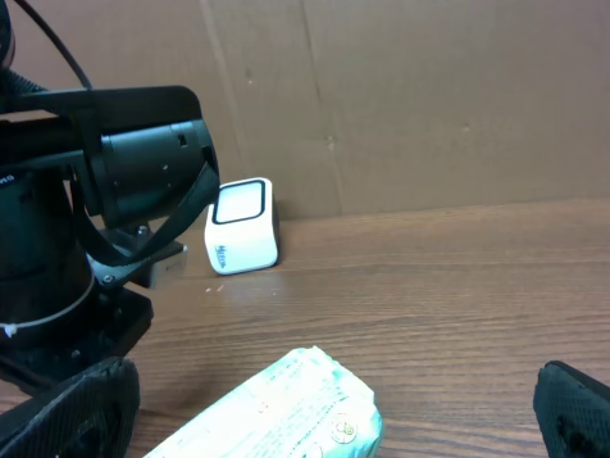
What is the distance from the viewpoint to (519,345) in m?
0.330

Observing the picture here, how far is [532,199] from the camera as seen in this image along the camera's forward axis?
55.0cm

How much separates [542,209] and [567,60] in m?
0.185

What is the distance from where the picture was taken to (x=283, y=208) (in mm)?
681

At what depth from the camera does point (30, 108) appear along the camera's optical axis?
0.191 meters

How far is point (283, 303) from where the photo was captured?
0.466 metres

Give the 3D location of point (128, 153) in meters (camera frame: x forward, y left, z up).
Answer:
(0.212, 0.086, 0.037)

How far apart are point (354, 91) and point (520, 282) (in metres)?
0.327

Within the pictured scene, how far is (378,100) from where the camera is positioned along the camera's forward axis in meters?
0.558

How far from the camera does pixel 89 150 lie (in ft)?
0.675

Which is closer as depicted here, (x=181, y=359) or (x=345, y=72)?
(x=181, y=359)

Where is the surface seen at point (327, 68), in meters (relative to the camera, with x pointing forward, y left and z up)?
(0.561, -0.032, 0.217)

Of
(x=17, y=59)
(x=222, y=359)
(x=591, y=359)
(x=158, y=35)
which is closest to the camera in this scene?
(x=591, y=359)

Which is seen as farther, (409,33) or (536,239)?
(409,33)

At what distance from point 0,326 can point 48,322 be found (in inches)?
0.78

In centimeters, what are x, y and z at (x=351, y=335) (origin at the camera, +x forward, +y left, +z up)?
(39.3, -4.5, -10.1)

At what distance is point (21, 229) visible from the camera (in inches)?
8.07

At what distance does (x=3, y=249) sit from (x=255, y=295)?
12.17 inches

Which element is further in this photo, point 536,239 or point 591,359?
point 536,239

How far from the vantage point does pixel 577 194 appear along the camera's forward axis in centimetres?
52.9

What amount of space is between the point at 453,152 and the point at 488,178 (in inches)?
2.48

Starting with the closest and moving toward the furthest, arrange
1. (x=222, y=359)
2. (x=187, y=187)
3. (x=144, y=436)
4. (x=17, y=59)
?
(x=187, y=187) < (x=144, y=436) < (x=222, y=359) < (x=17, y=59)

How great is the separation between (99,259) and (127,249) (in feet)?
0.051
